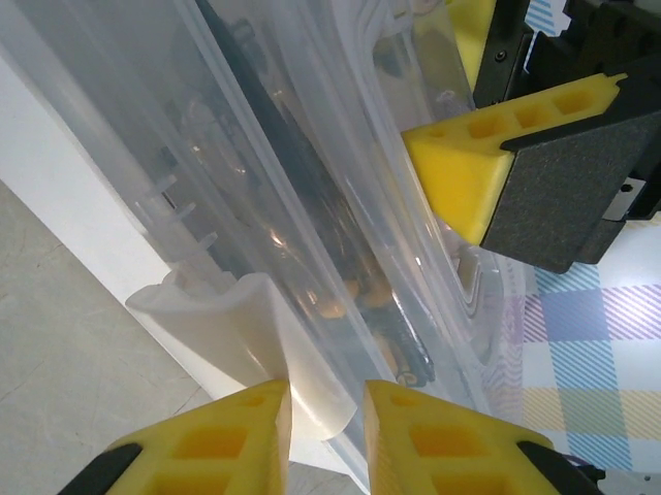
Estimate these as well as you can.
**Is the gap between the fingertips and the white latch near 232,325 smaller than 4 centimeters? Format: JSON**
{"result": true}

